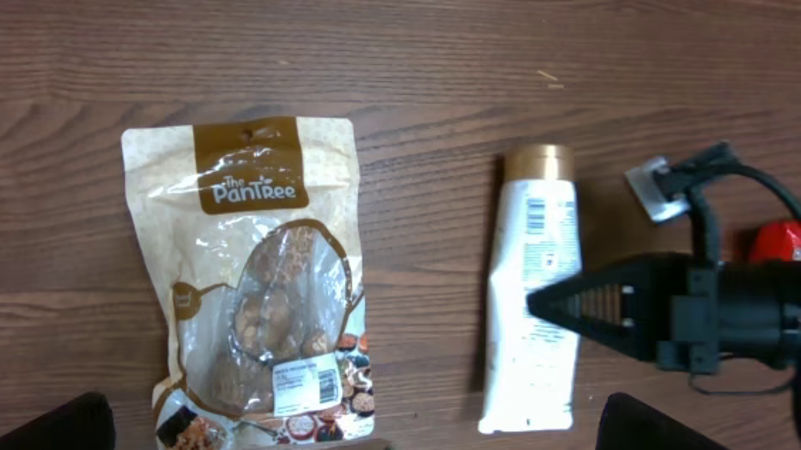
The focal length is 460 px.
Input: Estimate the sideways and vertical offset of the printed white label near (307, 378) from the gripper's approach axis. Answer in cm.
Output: left: 2.8 centimetres / down: 14.1 centimetres
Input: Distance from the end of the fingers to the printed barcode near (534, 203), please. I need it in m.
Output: around 0.281 metres
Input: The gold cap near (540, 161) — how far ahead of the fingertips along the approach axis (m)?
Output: around 0.260 metres
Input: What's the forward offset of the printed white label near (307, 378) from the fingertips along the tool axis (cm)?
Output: around 17.5 centimetres
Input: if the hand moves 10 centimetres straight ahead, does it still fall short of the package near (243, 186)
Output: yes
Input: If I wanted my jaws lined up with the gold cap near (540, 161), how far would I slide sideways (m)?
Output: right: 0.139 metres
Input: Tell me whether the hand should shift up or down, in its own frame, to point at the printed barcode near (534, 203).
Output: down
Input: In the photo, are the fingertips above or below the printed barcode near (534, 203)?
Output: below
